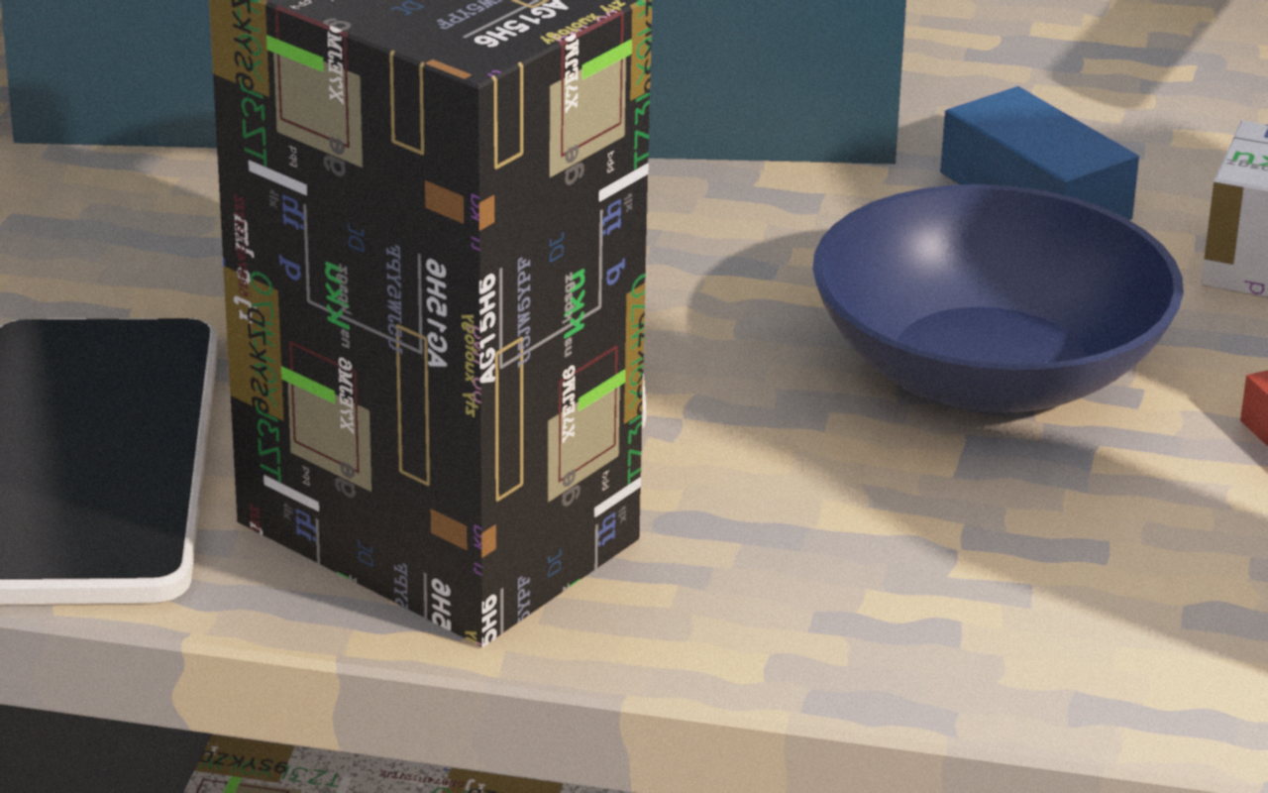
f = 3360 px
> So how far away from us is the block at (1036, 151) in this picture?
109.8cm
> Can you see whether the bowl at (997, 293) or pixel (317, 386) is farther from the camera?
The bowl at (997, 293)
> How far does the block at (1036, 151) sit from the bowl at (997, 293)?
6.7cm
